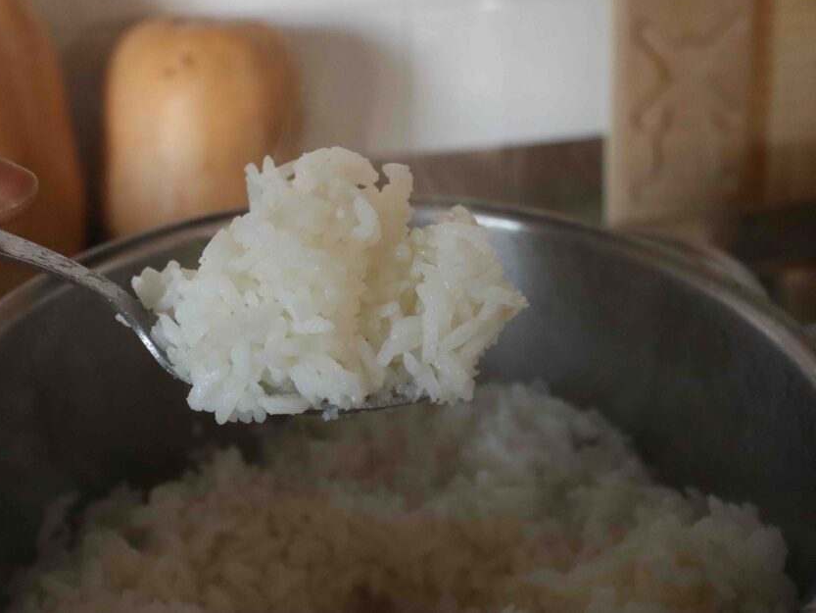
<question>Distance from the spot at pixel (x=579, y=288) to the butternut squash seen at (x=191, y=119), in millimetres?</question>
<answer>about 228 millimetres</answer>
<question>Distance from the spot at pixel (x=511, y=22) to the spot at pixel (x=532, y=501), in millimetres?</question>
<answer>about 320 millimetres</answer>
<question>Is it the case that the butternut squash seen at (x=191, y=119) is closer to the camera than the spot at pixel (x=532, y=501)? True or false?</question>
<answer>false</answer>
<question>Can you see whether the spot at pixel (x=511, y=22) or the spot at pixel (x=690, y=360) is farther from the camera?</question>
<answer>the spot at pixel (x=511, y=22)</answer>
